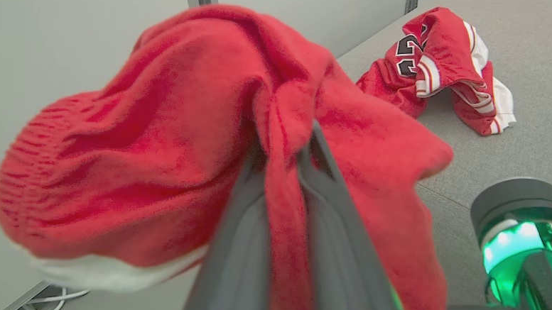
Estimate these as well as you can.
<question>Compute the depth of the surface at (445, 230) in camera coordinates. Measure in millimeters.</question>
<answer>408</answer>
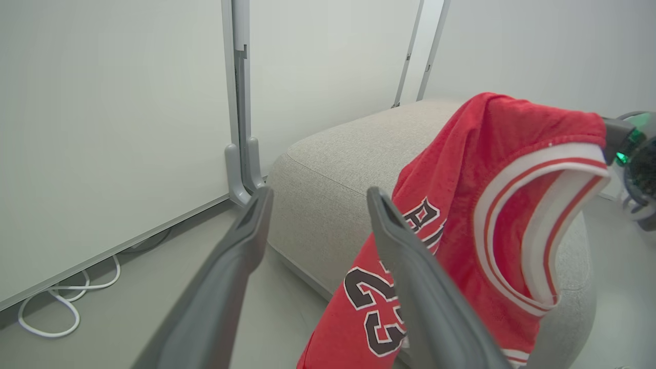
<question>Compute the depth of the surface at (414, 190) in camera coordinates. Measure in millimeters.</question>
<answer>210</answer>
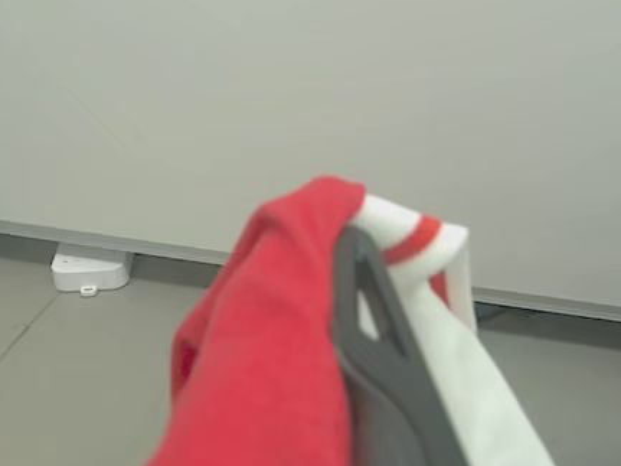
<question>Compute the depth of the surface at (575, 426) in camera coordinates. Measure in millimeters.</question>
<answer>723</answer>
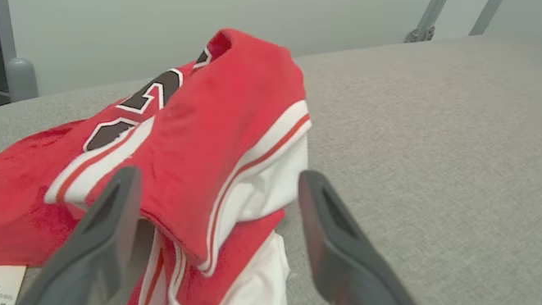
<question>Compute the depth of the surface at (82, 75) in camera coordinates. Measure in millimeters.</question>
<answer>666</answer>
